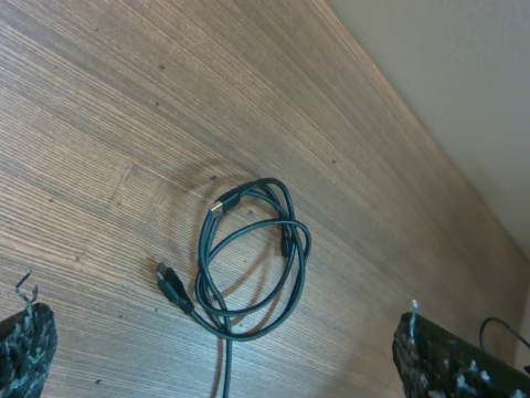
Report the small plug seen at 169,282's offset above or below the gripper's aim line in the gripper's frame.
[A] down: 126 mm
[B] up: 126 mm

[A] down: 126 mm

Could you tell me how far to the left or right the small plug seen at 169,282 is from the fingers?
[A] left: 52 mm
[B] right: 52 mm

[A] left: 52 mm

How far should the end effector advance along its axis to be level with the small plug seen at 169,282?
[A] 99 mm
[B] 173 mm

[B] 173 mm

